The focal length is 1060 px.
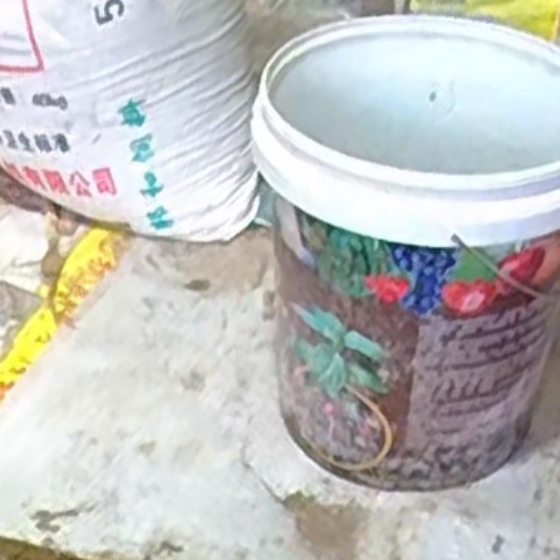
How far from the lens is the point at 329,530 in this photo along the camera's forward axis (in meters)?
0.998

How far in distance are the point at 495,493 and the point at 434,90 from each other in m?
0.409

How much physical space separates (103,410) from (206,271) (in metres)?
0.298

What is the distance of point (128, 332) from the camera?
1.221 m

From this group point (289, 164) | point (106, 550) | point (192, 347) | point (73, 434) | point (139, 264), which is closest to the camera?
point (289, 164)

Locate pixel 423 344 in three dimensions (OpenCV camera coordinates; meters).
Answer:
(0.125, 0.056, 0.917)

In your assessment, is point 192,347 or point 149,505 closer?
point 149,505

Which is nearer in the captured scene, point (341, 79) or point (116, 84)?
point (341, 79)

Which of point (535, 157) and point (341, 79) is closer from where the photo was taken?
point (535, 157)

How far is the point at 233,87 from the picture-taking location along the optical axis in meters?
1.385

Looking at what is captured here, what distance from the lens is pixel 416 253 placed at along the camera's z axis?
84.8cm

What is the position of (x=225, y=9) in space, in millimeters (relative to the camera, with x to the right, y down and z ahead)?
(-64, -325, 1322)

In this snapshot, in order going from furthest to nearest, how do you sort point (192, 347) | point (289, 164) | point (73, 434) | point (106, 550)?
1. point (192, 347)
2. point (73, 434)
3. point (106, 550)
4. point (289, 164)

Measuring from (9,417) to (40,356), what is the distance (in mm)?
100

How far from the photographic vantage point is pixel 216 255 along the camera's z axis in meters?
1.377

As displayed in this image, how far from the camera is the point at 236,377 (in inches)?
46.16

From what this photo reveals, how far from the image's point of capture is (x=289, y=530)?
39.35 inches

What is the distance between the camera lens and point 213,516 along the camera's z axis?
1011mm

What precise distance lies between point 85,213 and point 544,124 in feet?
2.076

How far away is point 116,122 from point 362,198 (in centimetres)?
53.0

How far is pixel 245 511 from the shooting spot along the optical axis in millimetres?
1017

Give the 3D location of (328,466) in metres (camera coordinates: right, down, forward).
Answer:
(0.048, 0.187, 1.053)

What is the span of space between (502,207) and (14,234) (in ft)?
2.424
